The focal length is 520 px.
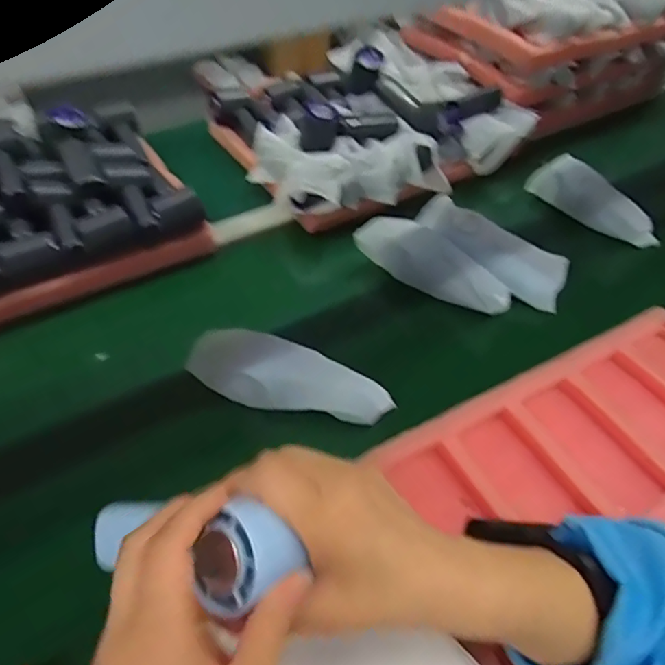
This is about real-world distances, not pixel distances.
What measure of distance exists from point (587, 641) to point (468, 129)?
70.4 cm

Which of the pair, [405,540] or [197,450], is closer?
[405,540]

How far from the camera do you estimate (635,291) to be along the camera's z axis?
812 millimetres

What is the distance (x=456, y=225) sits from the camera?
67.1 cm

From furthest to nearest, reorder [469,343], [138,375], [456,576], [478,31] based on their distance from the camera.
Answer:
[478,31] → [138,375] → [469,343] → [456,576]

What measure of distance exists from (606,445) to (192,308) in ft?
1.873

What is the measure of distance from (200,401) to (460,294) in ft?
1.080

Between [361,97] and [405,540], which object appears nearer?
[405,540]

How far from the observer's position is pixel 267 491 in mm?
270

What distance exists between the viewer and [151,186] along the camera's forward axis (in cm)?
70.0

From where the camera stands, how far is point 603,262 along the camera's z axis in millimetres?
805

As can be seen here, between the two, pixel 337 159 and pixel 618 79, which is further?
pixel 618 79

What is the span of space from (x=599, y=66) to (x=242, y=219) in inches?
27.36

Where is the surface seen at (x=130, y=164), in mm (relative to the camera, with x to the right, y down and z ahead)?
(-275, -228, 715)

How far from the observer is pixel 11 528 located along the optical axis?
0.585 metres

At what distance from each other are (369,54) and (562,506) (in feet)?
2.321

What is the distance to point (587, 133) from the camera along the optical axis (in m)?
1.019

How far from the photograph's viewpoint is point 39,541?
596 mm

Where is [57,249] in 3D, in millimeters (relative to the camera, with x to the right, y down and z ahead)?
(-318, -96, 607)

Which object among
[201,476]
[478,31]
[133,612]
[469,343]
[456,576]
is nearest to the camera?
[133,612]

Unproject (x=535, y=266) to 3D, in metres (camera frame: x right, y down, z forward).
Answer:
(0.261, -0.085, 0.677)

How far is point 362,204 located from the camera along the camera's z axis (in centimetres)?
75.2

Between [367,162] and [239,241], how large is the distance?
0.711 ft
